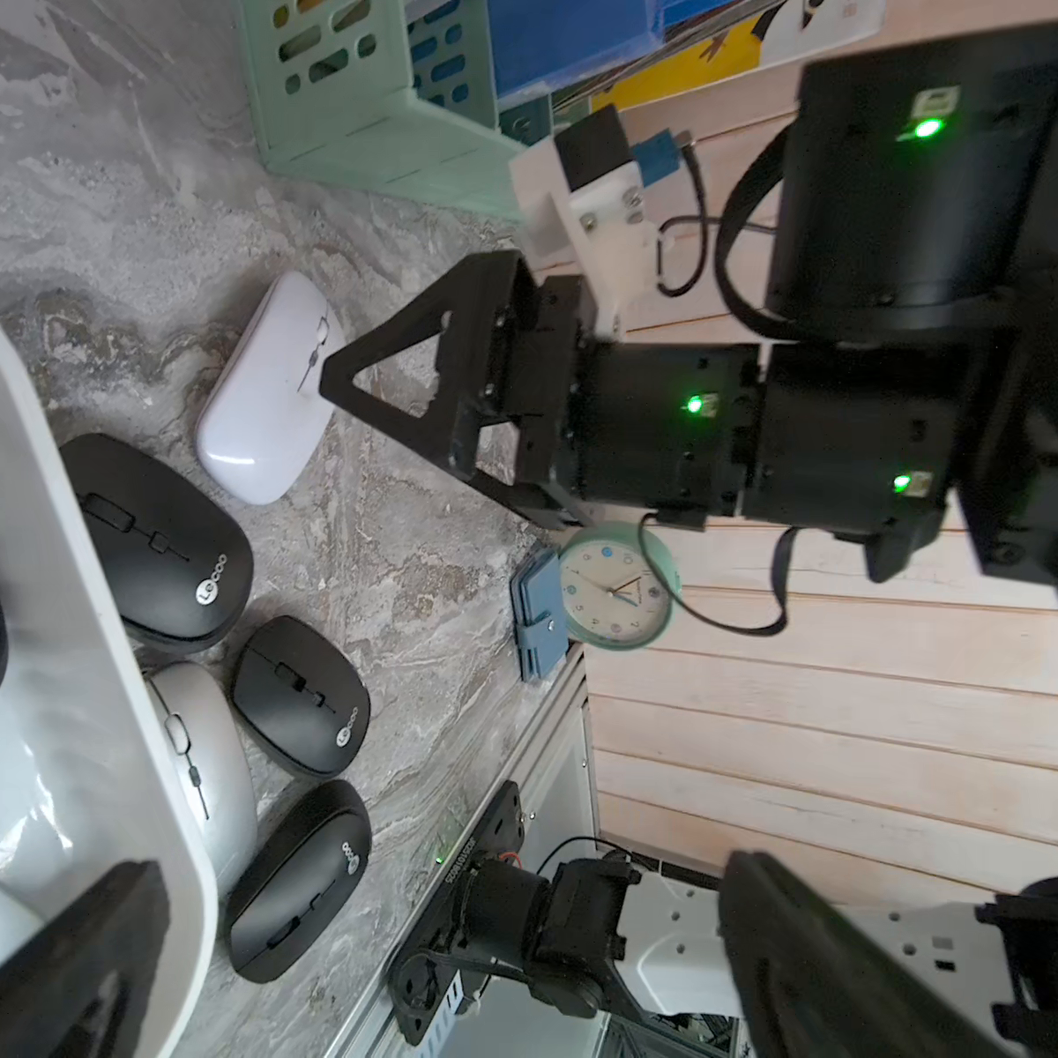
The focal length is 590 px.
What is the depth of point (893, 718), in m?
0.58
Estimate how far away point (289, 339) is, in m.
0.27
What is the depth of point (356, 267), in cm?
34.4
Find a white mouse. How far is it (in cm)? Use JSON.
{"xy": [265, 416], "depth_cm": 26.4}
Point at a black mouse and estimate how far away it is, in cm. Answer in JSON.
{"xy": [301, 879], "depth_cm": 29.3}
